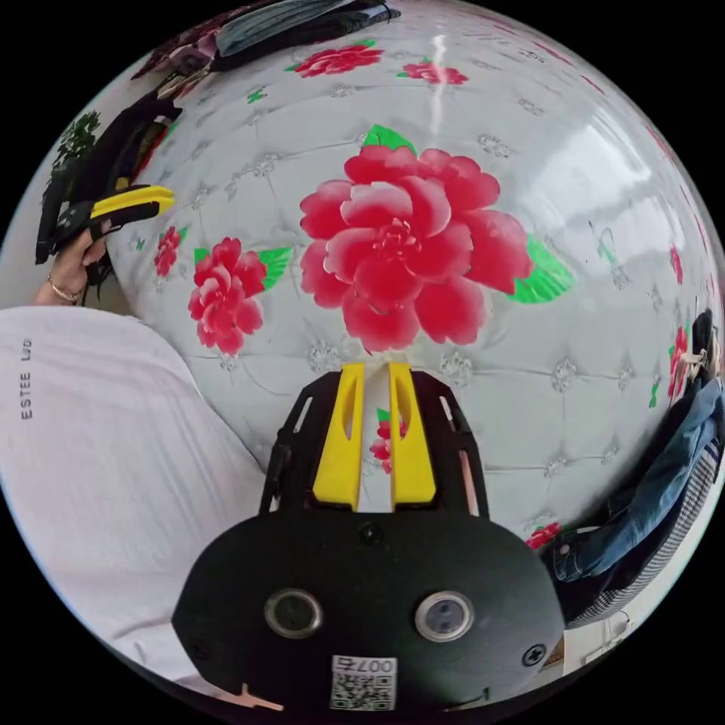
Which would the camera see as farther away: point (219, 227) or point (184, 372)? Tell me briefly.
Looking at point (219, 227) and point (184, 372), the one further back is point (184, 372).

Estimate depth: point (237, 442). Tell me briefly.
Along the camera's viewing axis, point (237, 442) is 25.8 cm out.

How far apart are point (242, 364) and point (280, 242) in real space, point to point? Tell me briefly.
The distance separating point (242, 364) and point (280, 242) is roughly 14.0 cm.

